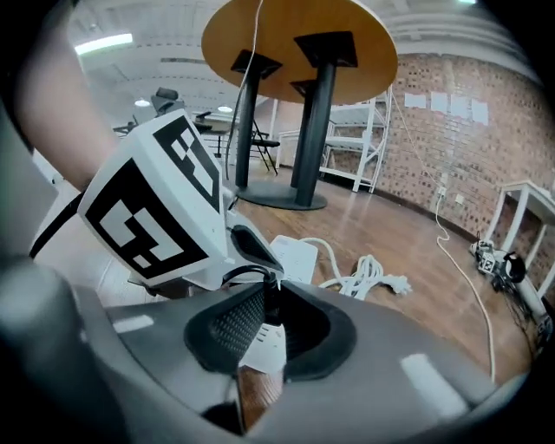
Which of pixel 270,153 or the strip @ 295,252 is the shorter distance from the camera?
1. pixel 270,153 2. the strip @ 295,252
2.
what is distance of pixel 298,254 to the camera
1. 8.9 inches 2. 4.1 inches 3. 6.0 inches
1.
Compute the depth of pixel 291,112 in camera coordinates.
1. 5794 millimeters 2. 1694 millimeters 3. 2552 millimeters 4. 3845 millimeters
3.
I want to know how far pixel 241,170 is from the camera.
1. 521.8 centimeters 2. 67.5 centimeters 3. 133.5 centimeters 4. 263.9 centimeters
2.
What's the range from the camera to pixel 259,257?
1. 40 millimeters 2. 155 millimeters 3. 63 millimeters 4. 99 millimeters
2.
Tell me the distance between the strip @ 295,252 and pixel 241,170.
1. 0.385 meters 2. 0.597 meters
2.
